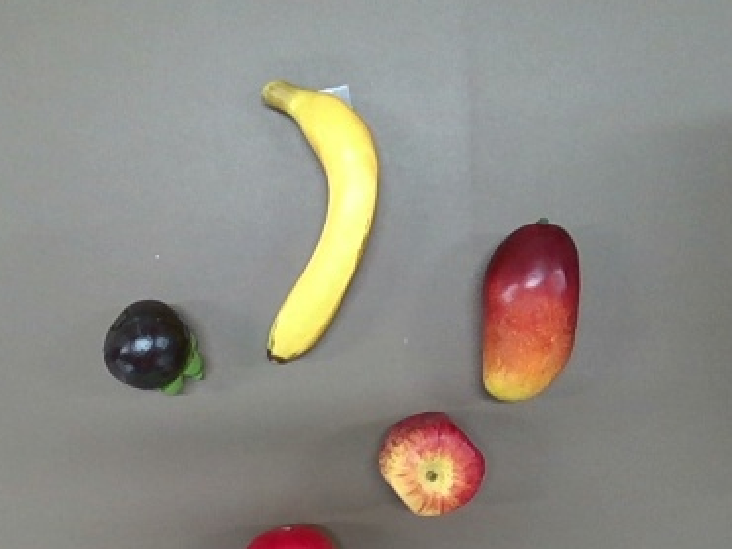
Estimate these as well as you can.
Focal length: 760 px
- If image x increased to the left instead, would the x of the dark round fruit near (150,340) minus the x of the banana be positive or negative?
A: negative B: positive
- B
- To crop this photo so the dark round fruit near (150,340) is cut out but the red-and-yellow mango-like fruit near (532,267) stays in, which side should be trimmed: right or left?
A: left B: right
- A
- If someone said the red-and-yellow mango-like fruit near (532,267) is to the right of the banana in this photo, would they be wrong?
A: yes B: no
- B
